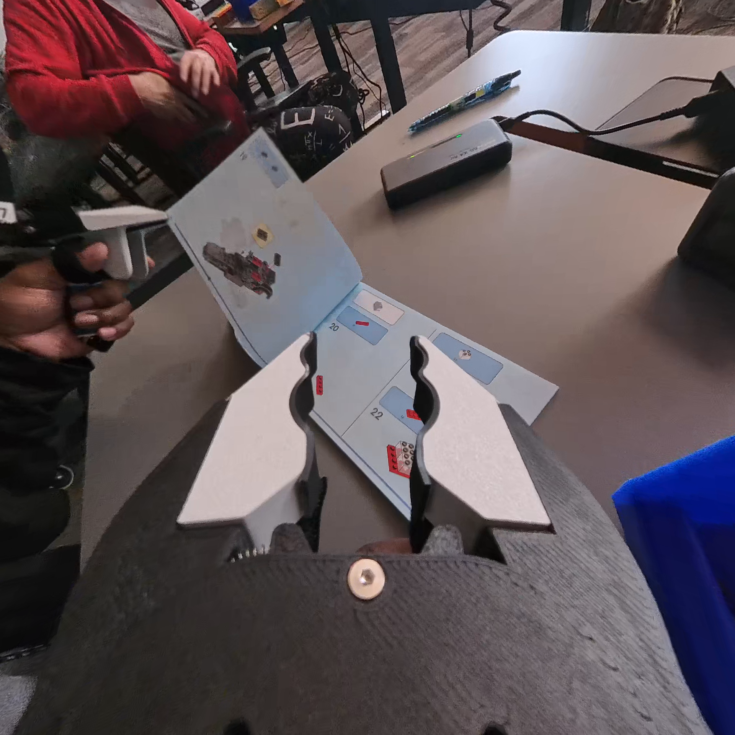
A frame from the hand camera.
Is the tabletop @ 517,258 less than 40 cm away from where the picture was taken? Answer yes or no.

Yes.

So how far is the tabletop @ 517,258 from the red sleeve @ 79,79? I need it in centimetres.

Somewhere around 112.0 cm.

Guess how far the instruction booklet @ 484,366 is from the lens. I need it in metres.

0.222 m or so.

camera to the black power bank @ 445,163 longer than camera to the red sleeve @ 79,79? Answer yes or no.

No.

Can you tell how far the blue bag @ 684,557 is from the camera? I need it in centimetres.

Depth: 10.9 cm.

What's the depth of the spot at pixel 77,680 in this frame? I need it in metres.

Maybe 0.043 m.

